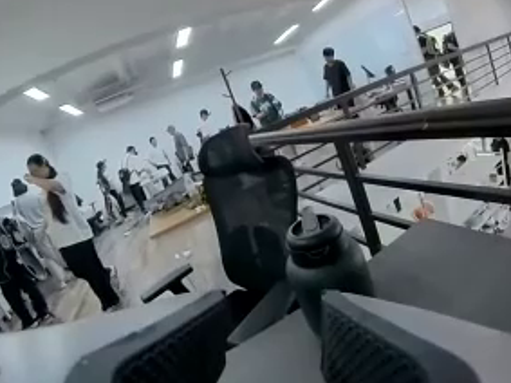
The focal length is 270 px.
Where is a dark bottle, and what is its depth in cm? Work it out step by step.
Position in the image: (327, 259)
Edges: (289, 282), (360, 250)
Size in pixels = √((360 − 289)² + (282 − 250)²) = 78 px
Real size ≈ 12.2 cm
Distance = focal length × real size ÷ size in pixels = 270 × 12.2 ÷ 78 = 42.2 cm
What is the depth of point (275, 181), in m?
0.923
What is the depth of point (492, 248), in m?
0.455
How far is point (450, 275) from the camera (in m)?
0.450
